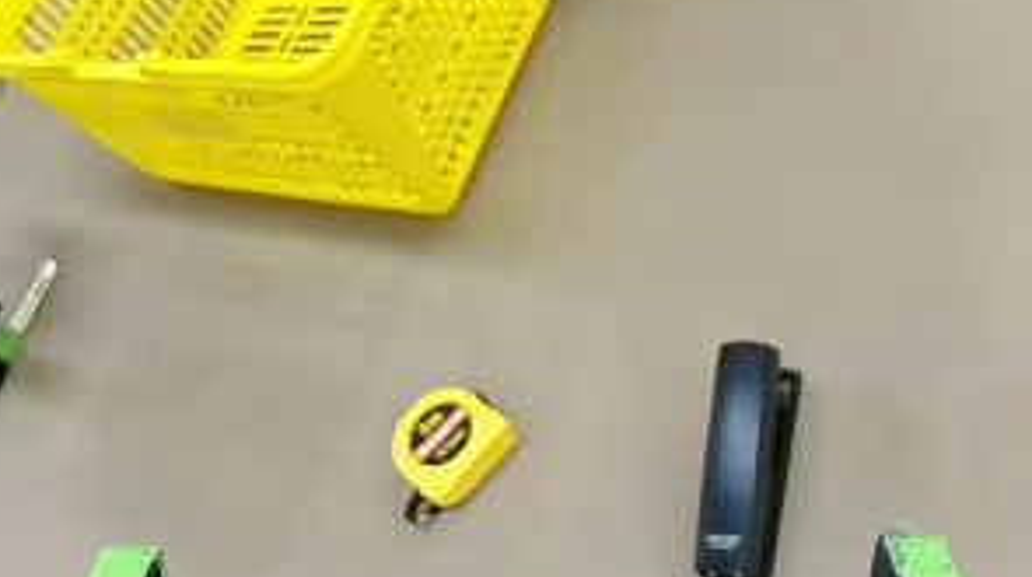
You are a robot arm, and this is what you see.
Estimate the camera's range to the round yellow tape measure. Report lengths in cm. Tell me briefly.
=> The depth is 67.8 cm.
Let's figure out how wide the round yellow tape measure is. Report lengths in cm. Tell me briefly.
=> The round yellow tape measure: about 6.0 cm.
What distance is the black stapler from the camera at, in cm? Tell me briefly.
=> About 58.7 cm from the camera.
